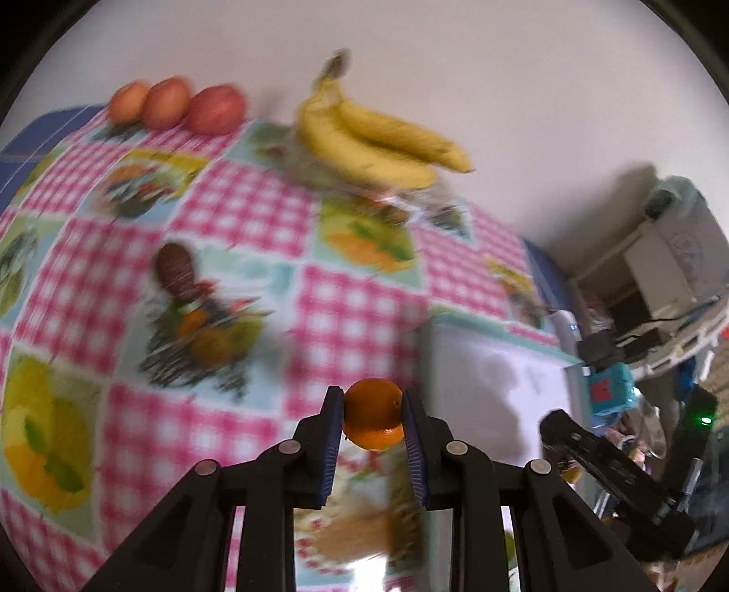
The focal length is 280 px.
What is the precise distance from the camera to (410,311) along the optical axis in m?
0.248

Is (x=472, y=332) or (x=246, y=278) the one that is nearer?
(x=246, y=278)

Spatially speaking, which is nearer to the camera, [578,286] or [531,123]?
[531,123]

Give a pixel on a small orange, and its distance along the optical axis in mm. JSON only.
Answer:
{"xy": [374, 421], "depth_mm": 115}

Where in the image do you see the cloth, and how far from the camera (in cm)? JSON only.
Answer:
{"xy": [255, 219], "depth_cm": 22.0}

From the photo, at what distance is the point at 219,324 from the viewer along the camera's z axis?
17.5 cm

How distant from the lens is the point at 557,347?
0.350m

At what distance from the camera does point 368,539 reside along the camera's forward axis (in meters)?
0.150

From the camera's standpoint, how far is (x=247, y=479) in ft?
0.212

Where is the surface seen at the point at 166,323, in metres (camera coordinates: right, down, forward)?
(-0.139, 0.003, 0.156)

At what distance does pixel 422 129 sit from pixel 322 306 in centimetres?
22.4

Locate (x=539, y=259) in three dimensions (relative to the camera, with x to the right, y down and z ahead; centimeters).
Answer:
(35.4, -12.5, 49.3)

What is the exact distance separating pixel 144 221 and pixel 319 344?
188 mm

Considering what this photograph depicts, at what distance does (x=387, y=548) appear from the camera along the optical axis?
151 millimetres

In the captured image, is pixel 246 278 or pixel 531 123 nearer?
pixel 246 278

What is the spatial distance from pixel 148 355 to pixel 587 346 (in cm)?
51.3

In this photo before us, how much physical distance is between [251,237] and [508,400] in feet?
0.950

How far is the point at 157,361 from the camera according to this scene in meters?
0.144

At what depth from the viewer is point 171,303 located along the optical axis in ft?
0.535
